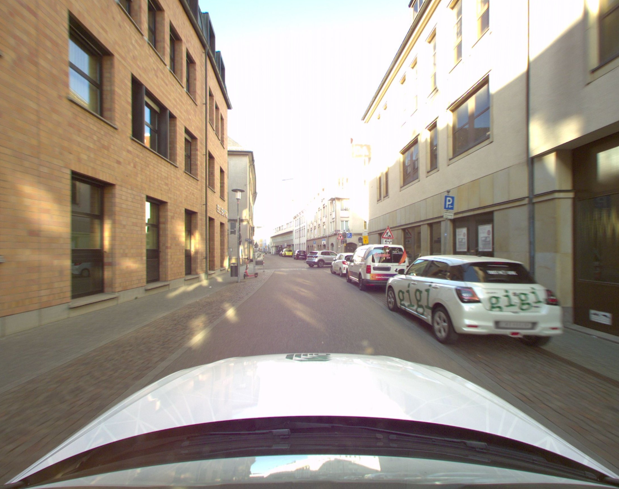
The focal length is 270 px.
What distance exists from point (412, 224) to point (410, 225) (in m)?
0.28

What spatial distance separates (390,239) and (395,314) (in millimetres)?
10459

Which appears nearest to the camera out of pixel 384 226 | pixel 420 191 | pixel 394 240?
pixel 420 191

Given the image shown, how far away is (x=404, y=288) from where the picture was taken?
250 inches

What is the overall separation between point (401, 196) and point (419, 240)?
2847mm

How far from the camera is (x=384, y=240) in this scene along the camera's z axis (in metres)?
16.5

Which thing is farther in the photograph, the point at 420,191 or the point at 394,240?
the point at 394,240

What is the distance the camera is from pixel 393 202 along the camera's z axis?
16.9 m

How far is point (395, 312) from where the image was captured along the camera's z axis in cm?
687

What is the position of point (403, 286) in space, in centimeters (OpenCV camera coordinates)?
(218, 97, 637)

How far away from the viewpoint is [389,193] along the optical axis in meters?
17.3

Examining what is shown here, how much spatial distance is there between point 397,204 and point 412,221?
235 centimetres

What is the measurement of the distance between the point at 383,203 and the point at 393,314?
1329 cm

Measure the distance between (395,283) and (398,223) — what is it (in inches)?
403

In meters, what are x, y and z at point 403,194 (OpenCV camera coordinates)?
(5.28, -2.77, 15.55)

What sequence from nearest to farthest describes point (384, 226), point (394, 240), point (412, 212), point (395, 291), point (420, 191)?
point (395, 291)
point (420, 191)
point (412, 212)
point (394, 240)
point (384, 226)

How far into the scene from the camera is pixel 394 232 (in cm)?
1690

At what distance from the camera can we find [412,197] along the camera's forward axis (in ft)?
47.2

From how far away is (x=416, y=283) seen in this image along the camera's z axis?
18.6 ft

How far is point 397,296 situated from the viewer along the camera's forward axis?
22.1 feet

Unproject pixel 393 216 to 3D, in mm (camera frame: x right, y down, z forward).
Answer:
(5183, -1688, 16923)

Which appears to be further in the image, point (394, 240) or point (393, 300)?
point (394, 240)

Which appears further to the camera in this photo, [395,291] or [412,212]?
[412,212]
